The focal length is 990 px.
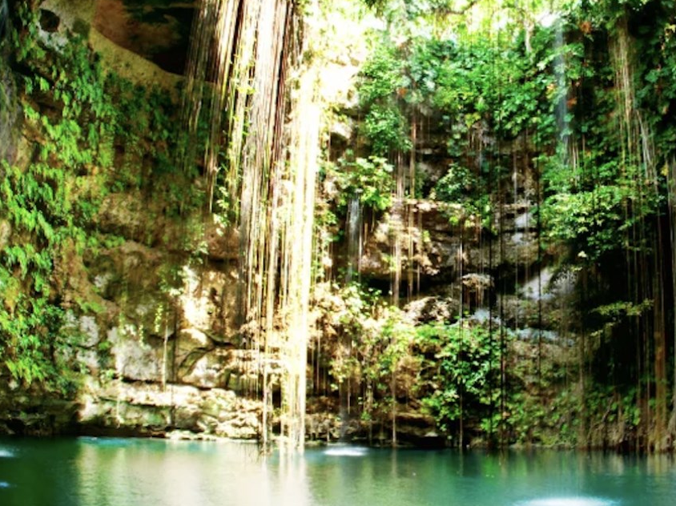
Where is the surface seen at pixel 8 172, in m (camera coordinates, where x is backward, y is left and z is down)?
(-9.39, 2.94, -0.74)

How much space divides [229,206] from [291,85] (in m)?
1.56

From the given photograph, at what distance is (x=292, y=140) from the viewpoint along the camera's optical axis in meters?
11.6

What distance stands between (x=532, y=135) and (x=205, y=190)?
14.6 feet

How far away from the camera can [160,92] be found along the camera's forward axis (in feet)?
37.0

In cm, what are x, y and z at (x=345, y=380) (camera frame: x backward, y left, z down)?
(-1195, -12, 151)

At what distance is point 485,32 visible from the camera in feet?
46.5

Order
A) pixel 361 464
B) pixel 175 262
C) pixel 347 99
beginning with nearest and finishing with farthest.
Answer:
pixel 361 464 → pixel 175 262 → pixel 347 99

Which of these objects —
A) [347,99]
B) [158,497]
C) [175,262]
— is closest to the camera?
[158,497]

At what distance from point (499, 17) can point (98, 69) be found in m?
6.40

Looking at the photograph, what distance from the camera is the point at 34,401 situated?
31.7ft

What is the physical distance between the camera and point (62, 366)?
10014 millimetres

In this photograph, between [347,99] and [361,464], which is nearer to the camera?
[361,464]

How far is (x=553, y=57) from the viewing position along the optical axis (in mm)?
12778

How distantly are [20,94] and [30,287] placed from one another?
179cm

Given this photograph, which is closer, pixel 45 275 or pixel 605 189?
pixel 45 275

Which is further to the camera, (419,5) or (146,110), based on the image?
(419,5)

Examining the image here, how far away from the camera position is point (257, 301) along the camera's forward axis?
1125 centimetres

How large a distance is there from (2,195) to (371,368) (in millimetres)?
4675

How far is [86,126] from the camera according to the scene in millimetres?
10363

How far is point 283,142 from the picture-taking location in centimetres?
1149

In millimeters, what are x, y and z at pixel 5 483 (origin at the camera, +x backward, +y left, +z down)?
(-6283, 1948, 1363)

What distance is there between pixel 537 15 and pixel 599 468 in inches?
293
